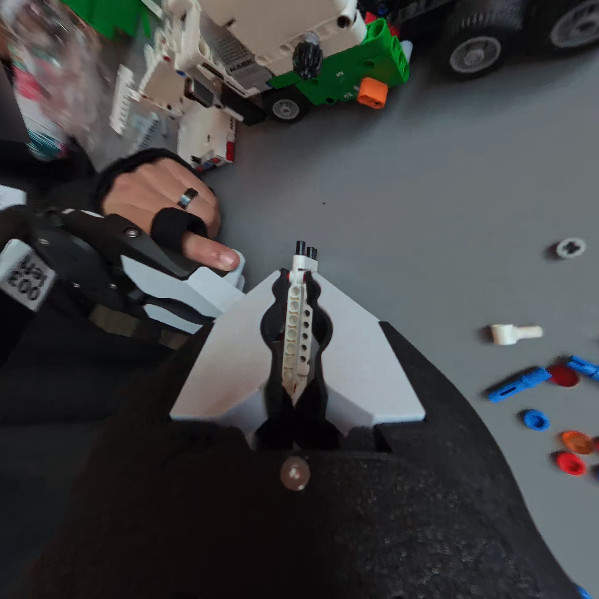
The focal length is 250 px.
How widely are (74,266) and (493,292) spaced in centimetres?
23.7

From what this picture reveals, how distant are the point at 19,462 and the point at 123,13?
0.547 m

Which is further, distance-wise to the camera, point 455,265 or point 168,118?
point 168,118

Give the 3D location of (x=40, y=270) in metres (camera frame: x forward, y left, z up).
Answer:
(0.162, 0.167, 0.019)

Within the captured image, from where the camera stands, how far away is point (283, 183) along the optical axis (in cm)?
19.3

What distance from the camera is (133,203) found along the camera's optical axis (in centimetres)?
16.6

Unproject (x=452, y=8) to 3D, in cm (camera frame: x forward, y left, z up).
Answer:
(10.8, -6.6, 12.5)

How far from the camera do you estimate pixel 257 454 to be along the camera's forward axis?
53 millimetres

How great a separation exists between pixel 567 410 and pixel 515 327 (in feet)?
0.121

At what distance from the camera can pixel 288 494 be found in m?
0.047

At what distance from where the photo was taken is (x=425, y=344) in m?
0.134

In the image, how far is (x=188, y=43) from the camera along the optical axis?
13.5 cm

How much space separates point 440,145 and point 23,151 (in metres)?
0.934

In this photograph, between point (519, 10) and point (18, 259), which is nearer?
point (519, 10)

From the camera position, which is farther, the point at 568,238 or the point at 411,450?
the point at 568,238

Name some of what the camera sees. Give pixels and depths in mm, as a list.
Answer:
- grey table (421, 194): 133 mm
- truck (291, 48): 118 mm

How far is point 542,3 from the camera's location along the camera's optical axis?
8.7 cm

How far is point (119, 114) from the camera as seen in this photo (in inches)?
15.41
